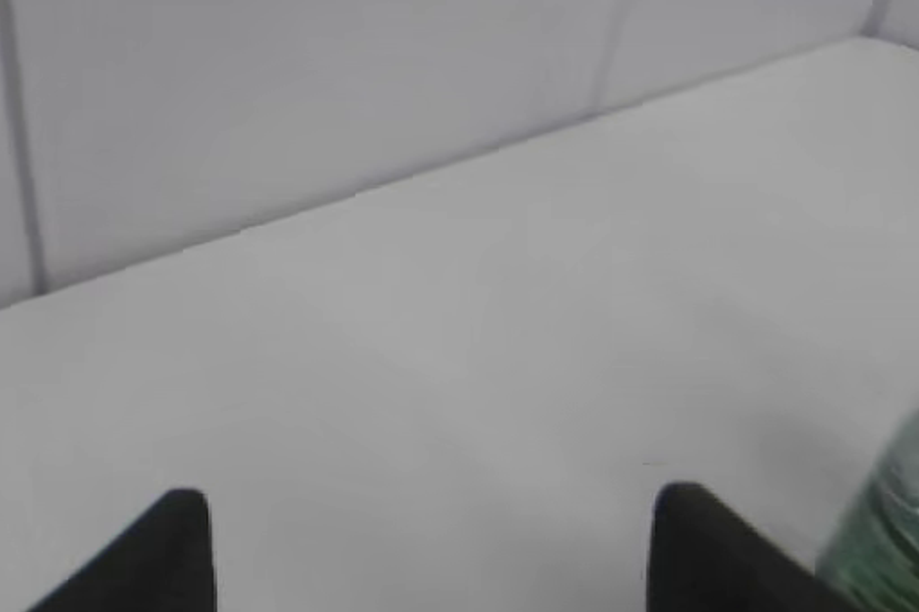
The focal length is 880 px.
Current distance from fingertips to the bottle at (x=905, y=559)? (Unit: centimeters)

About 18.3 centimetres.

